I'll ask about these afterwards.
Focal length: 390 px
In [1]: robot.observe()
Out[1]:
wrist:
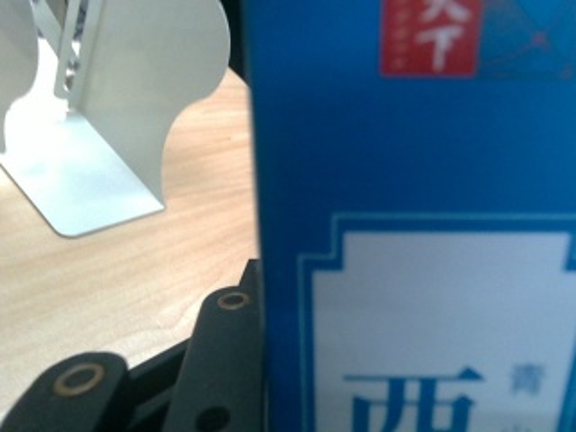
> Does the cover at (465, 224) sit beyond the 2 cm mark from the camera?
Yep.
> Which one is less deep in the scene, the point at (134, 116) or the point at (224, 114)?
Should be the point at (134, 116).
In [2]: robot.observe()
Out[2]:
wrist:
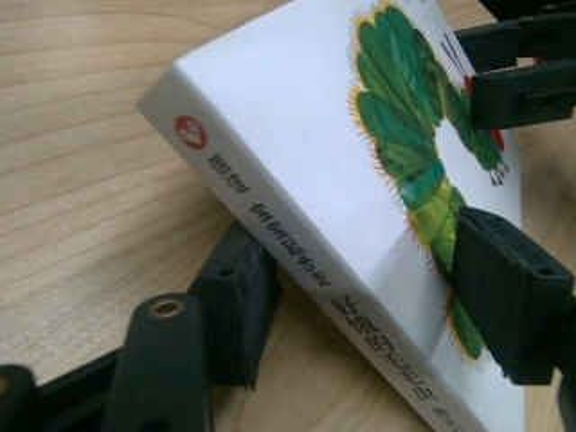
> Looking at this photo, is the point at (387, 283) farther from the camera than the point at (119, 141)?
Nope.
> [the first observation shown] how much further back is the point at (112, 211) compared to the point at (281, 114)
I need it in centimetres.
That's about 27.0 cm.
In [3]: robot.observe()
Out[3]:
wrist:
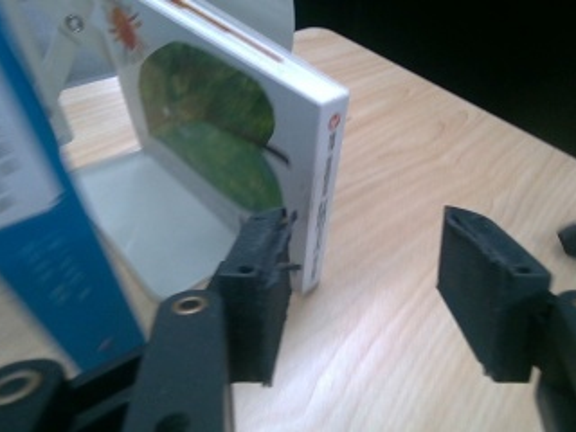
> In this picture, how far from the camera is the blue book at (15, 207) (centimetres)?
10.3 cm from the camera.
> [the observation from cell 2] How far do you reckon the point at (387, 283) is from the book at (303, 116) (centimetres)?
roughly 3.7 cm
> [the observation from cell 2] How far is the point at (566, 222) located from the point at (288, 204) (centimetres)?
About 23.4 cm.
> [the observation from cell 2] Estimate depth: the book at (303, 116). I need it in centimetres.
Somewhere near 7.6 cm.
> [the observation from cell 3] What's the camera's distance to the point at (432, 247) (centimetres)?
26.8 cm from the camera.
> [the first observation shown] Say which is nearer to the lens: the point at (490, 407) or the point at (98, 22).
The point at (490, 407), I think.
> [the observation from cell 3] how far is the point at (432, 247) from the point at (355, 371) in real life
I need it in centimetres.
It's about 11.1 cm.
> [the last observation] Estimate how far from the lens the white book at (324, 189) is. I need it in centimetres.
18.0 cm.
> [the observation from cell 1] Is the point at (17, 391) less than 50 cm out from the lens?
Yep.
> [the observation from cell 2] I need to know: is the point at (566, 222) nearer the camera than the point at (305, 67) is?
Nope.
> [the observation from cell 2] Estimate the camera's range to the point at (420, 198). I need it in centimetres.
That's 9.6 cm.
